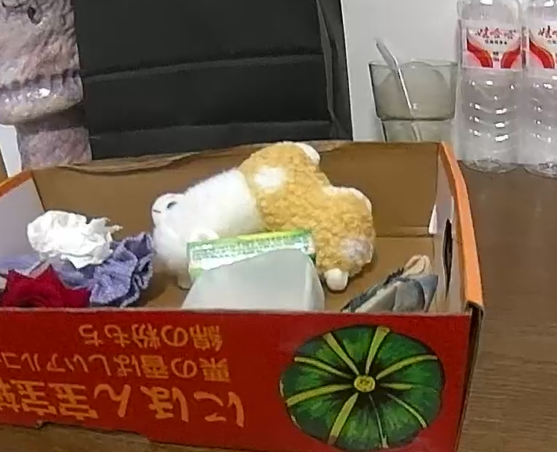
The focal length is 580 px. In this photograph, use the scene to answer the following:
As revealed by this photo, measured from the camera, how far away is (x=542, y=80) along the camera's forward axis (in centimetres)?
51.1

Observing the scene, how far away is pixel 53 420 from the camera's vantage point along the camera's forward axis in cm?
24.7

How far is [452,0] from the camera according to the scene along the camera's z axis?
55.8 cm

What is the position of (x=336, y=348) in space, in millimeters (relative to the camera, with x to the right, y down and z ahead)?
(20, 42, 197)

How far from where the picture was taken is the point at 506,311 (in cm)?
31.8

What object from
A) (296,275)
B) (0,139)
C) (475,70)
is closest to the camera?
(296,275)

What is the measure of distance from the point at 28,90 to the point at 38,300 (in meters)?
0.387

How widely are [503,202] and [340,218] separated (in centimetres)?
21.2

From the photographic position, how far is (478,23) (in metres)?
0.509

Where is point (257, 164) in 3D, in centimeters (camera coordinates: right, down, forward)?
(-1.3, -3.9, 37.3)

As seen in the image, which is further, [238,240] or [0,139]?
[0,139]

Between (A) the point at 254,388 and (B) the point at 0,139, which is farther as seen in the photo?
(B) the point at 0,139

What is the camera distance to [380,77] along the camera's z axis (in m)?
0.559

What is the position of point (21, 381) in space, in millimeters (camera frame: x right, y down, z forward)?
(-117, 67, 239)

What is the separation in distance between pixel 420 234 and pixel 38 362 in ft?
0.914

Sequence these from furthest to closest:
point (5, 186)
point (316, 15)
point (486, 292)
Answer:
point (316, 15) > point (5, 186) > point (486, 292)

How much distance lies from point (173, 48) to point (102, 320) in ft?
1.290

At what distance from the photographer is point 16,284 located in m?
0.291

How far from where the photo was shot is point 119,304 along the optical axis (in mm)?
345

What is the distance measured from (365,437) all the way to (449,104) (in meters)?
0.415

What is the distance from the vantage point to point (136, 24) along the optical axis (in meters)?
0.545

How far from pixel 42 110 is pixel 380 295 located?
1.613 feet

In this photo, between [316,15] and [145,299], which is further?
[316,15]
